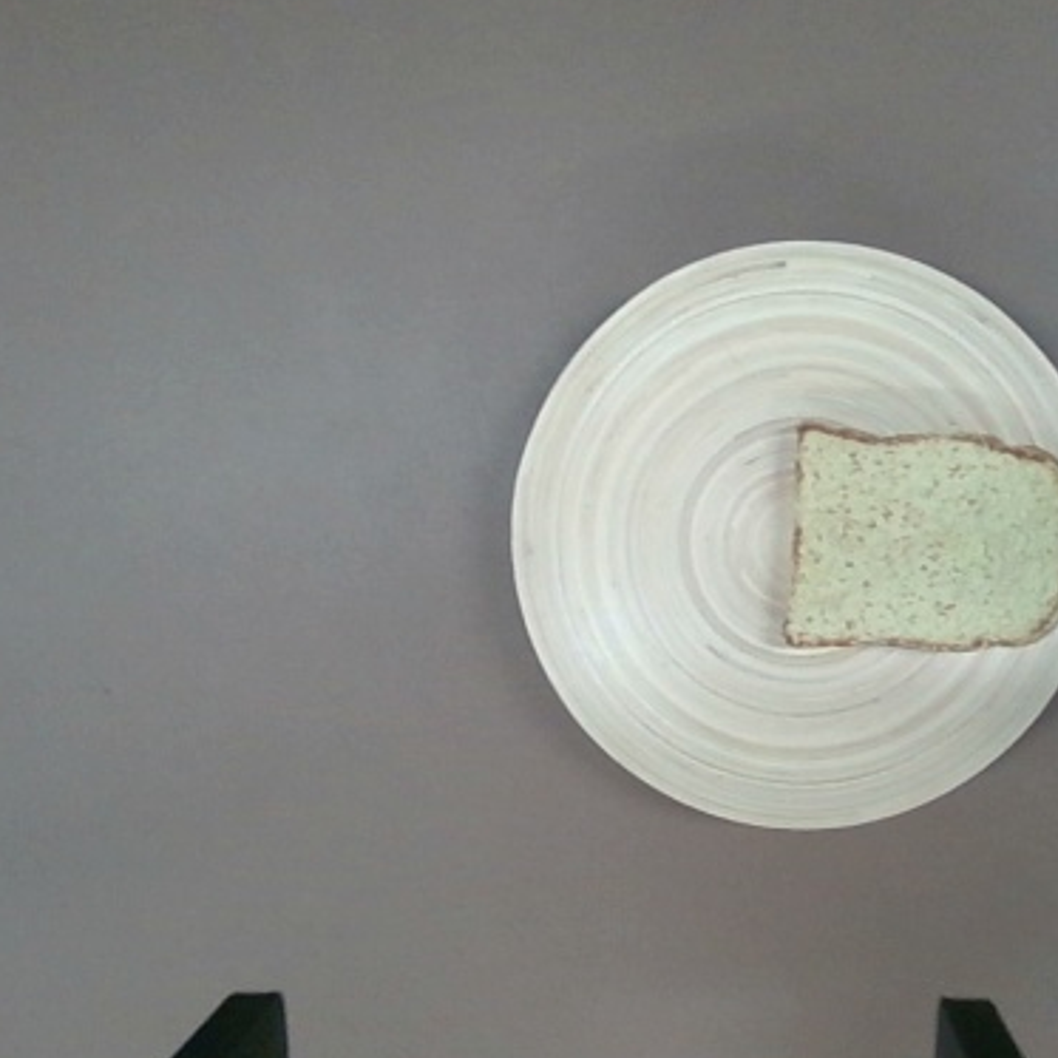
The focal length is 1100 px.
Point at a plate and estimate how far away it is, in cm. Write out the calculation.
Position in the image: (656, 463)
Endpoints: (599, 743), (1016, 326)
Apparent size = √((1016 - 599)² + (743 - 326)²) = 590 px
Real size ≈ 31.1 cm
Depth = focal length · real size / apparent size = 1100 · 31.1 / 590 = 58.0 cm
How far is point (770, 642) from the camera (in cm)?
60.7
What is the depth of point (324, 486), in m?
0.619
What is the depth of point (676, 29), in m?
0.566
